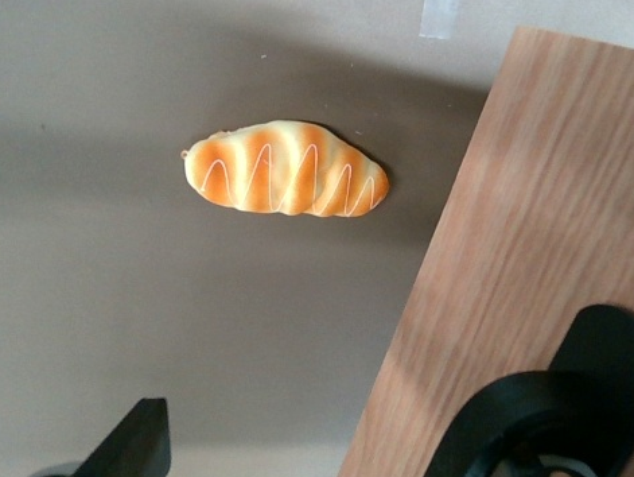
Depth of the orange bread roll at pixel x=287, y=169 from the viewer in cm? Tell me briefly. -> The orange bread roll at pixel x=287, y=169 sits 32.1 cm from the camera.
Say the depth of the surface at x=178, y=267. [cm] Tell me briefly. -> From the lens, the surface at x=178, y=267 is about 38.0 cm away.
Tell me how far into the scene the surface at x=428, y=99 sits, measured from the camera. [cm] Tell me briefly. -> In camera coordinates, the surface at x=428, y=99 has a depth of 35.9 cm.
Estimate the extra distance from the camera to the surface at x=178, y=236 compared with the surface at x=587, y=181. [cm] Tell me briefly. -> The extra depth of the surface at x=178, y=236 over the surface at x=587, y=181 is 22.9 cm.
